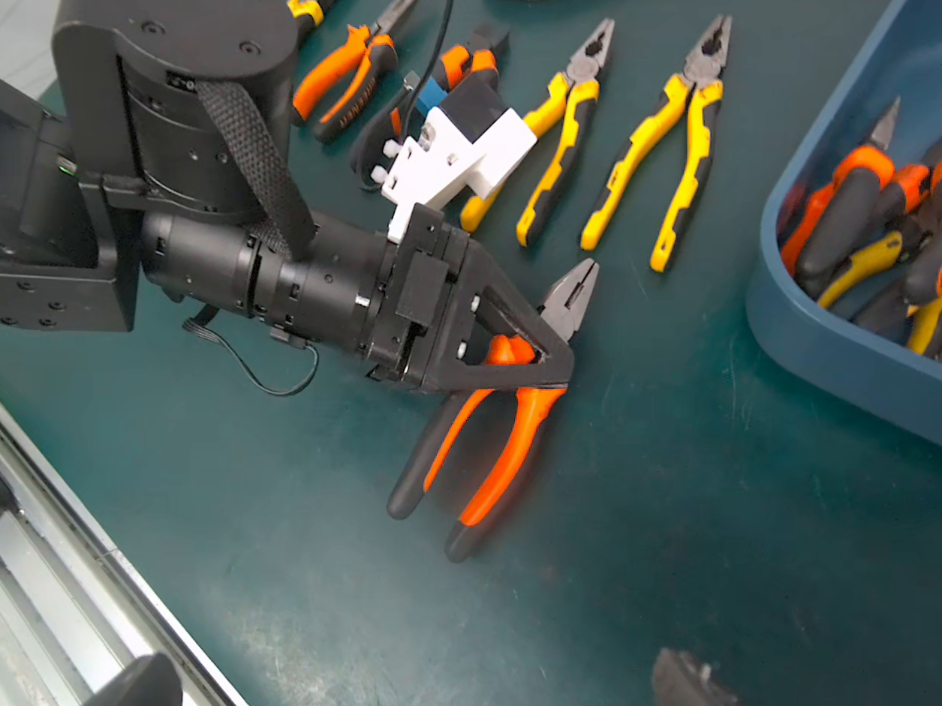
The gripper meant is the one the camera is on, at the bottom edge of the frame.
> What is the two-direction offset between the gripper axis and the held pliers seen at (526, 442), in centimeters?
Right: 6.4 cm, down: 4.5 cm
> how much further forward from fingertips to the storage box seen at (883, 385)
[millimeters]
Approx. 128 mm
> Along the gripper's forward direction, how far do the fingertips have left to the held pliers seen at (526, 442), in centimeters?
Approx. 16.5 cm
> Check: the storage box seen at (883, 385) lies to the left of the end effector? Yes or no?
No
